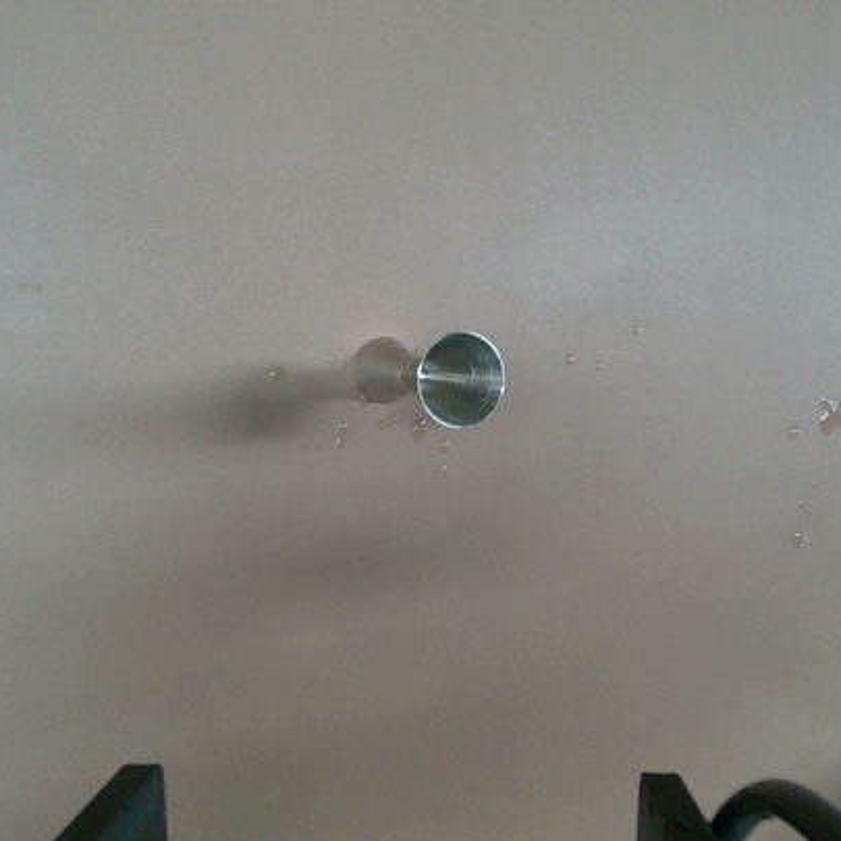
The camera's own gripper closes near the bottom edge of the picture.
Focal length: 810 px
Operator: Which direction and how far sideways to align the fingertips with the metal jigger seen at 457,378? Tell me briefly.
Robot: About 0.012 m to the right.
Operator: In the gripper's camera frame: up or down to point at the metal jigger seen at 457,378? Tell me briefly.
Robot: Up, in the image.
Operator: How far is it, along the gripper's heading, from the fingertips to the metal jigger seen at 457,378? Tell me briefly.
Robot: Something like 0.256 m.
